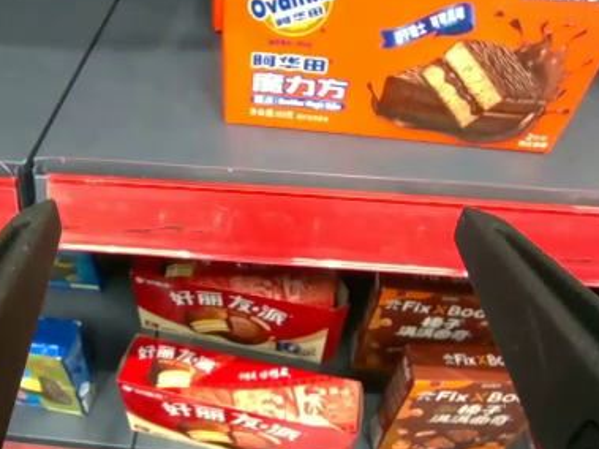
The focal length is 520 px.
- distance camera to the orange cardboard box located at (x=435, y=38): 24.1cm
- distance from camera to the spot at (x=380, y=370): 61.9cm
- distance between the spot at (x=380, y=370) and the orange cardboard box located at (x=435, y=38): 45.7cm
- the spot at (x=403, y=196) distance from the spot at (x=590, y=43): 9.8cm
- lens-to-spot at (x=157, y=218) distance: 25.6cm
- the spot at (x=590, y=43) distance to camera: 23.9cm
